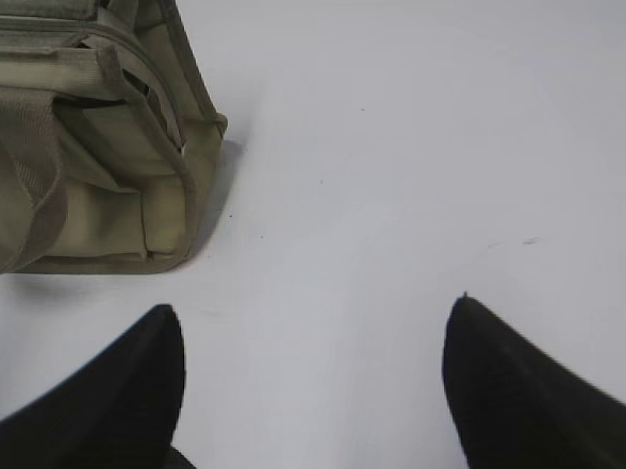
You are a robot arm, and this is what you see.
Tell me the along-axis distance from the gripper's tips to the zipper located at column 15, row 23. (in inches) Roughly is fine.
About 7 in.
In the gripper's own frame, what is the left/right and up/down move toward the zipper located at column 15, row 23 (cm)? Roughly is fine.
Left by 14 cm, up by 6 cm.
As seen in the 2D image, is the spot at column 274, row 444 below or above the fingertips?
Below.
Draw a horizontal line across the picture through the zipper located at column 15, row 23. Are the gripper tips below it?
Yes.
